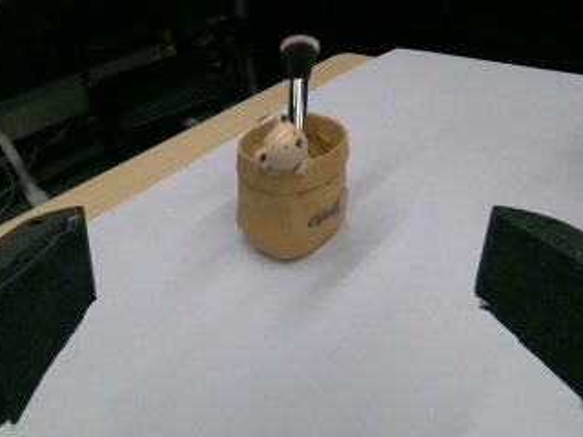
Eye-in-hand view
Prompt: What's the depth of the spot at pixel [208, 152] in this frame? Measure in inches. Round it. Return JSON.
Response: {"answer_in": 18}

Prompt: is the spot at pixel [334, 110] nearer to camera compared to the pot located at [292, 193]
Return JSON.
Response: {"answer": false}

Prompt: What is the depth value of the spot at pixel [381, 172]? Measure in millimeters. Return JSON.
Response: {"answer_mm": 366}

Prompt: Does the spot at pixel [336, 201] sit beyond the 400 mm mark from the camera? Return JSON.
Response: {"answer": false}

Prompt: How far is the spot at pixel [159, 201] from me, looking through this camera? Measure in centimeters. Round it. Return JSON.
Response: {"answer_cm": 36}

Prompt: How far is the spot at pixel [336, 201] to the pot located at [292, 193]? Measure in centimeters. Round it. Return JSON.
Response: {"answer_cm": 4}

